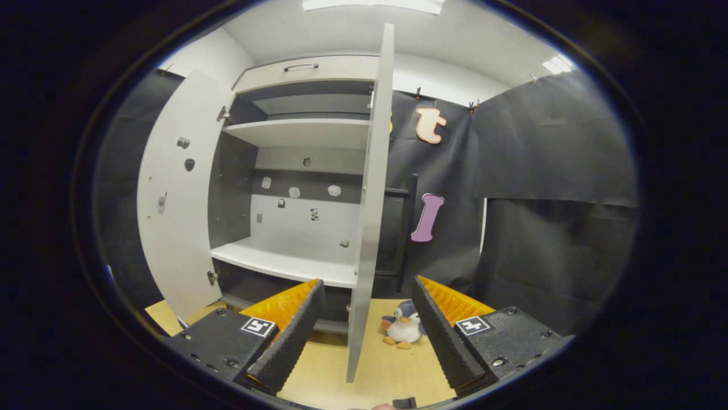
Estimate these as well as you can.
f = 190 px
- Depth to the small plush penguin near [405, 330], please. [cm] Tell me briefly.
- Looks like 45.9 cm.
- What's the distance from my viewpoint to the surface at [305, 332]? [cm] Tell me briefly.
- Close to 8.5 cm.
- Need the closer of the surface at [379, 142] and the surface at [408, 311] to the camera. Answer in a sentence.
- It looks like the surface at [379, 142] is nearer.
